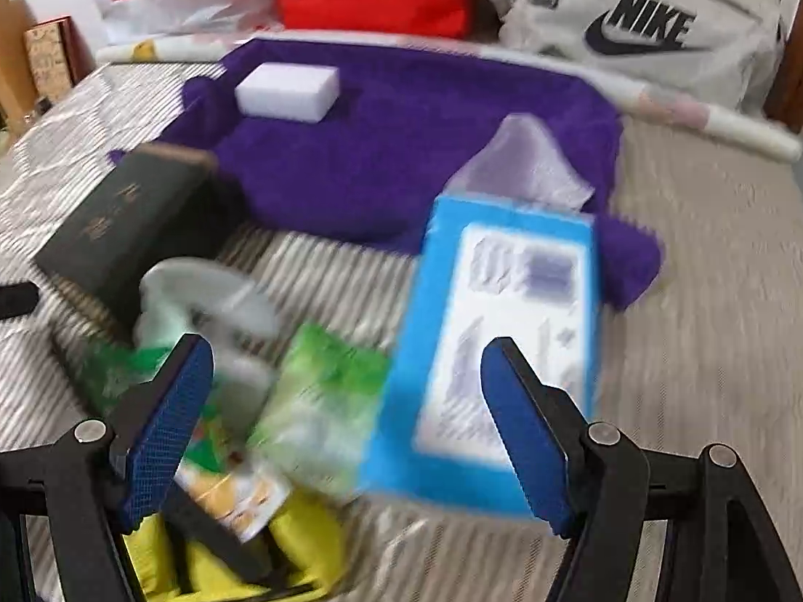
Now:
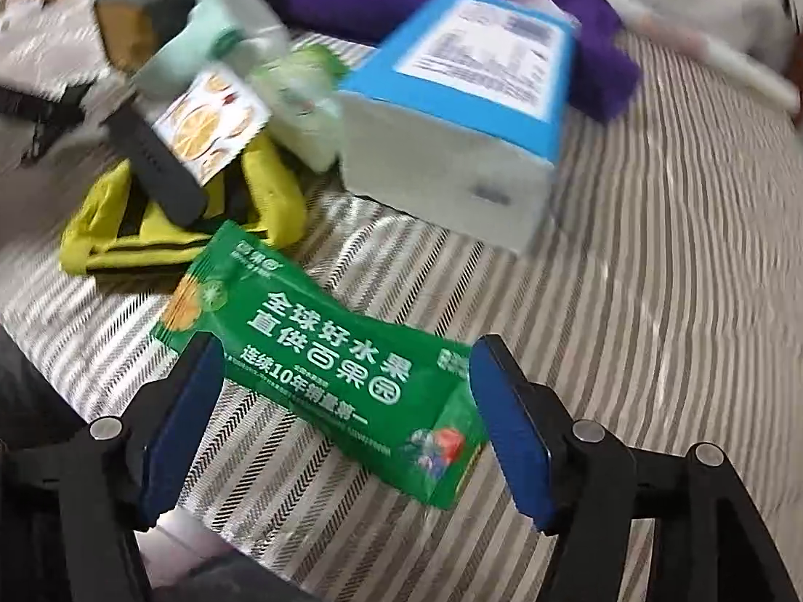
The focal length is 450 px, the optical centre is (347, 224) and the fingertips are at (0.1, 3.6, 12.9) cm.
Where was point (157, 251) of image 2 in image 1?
out of view
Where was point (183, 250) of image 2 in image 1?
out of view
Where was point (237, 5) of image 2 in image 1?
[201, 292]
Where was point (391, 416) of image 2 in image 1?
out of view
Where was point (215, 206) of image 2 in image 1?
[264, 566]
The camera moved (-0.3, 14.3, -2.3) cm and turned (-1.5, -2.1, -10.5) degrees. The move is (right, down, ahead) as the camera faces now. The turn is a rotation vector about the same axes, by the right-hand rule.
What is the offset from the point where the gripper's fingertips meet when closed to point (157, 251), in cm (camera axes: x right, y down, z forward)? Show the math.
Same point in image 1: out of view, so can't triangulate
Estimated depth ≈ 16.9 cm
Right of the camera ≈ -7.6 cm
Down from the camera ≈ 1.1 cm
Offset = (right, down, depth) - fingertips = (-7.6, 1.1, 16.9) - (0.1, 3.6, 12.9) = (-7.7, -2.5, 4.0) cm
If I closed now, would that point be between the fingertips? no
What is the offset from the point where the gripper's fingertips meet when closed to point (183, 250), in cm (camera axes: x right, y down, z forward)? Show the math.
Same point in image 1: out of view, so can't triangulate
Estimated depth ≈ 17.0 cm
Right of the camera ≈ -6.5 cm
Down from the camera ≈ 1.0 cm
Offset = (right, down, depth) - fingertips = (-6.5, 1.0, 17.0) - (0.1, 3.6, 12.9) = (-6.6, -2.6, 4.1) cm
If I closed now, would that point be between the fingertips? no
